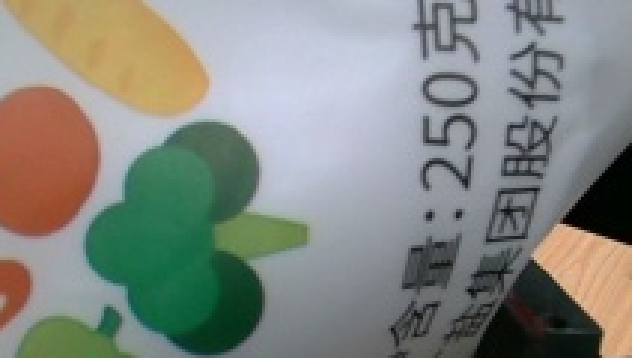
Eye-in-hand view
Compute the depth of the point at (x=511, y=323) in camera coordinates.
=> 77 millimetres
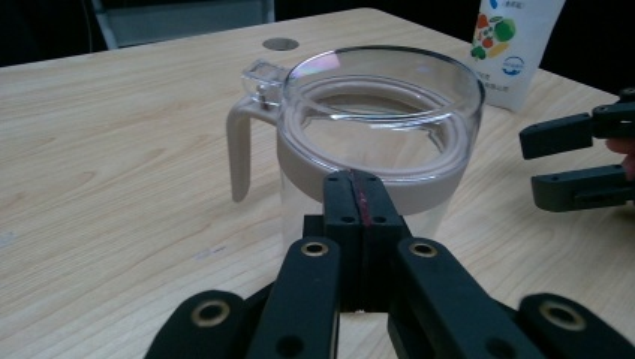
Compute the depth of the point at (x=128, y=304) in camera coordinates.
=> 165 millimetres
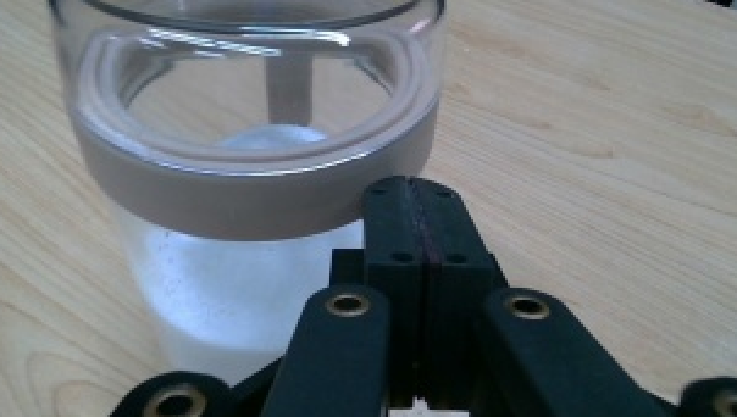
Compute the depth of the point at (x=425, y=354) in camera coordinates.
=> 81 millimetres
